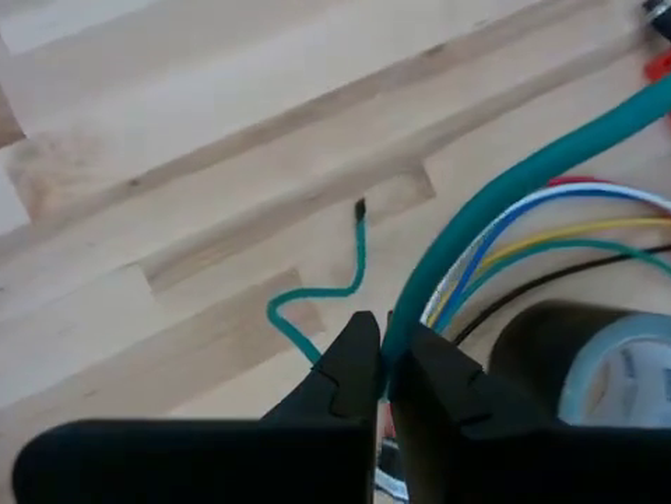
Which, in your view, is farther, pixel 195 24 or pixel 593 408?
pixel 593 408

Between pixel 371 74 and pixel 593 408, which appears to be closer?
pixel 371 74

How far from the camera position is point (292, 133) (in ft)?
0.905

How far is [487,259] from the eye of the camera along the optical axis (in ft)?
0.971

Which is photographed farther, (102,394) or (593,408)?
(593,408)

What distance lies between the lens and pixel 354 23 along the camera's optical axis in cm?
28.2

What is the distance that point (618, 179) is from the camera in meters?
0.315

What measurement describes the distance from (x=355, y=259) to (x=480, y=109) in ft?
0.420

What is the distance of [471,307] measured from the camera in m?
0.296

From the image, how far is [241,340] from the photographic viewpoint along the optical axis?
10.63 inches

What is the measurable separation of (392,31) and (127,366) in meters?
0.259

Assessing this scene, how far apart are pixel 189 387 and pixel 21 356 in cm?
9.4

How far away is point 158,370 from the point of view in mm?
261

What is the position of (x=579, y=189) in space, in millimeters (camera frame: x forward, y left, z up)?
(302, -162, 41)

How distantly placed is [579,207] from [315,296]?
19.0 cm

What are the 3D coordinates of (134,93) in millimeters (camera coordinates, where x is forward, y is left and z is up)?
(260, 116, 92)

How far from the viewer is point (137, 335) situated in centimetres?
25.9
